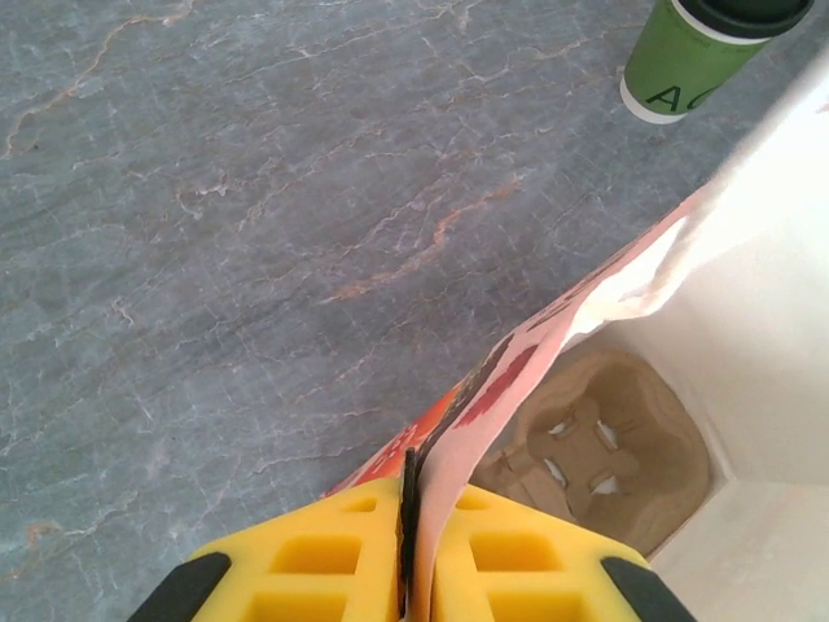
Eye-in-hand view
### How much lateral travel brings the tool tip in line with the green cup?
A. left: 180 mm B. right: 180 mm
B. right: 180 mm

### How much lateral travel brings the tool tip in line with the brown pulp cup carrier?
A. left: 114 mm B. right: 114 mm
B. right: 114 mm

### In gripper-forward terms, how far away is the green cup from the tips?
A. 304 mm B. 431 mm
A. 304 mm

### What is the forward (approach-axis) distance from the jaw tips to the brown pulp cup carrier?
A. 168 mm B. 79 mm
A. 168 mm

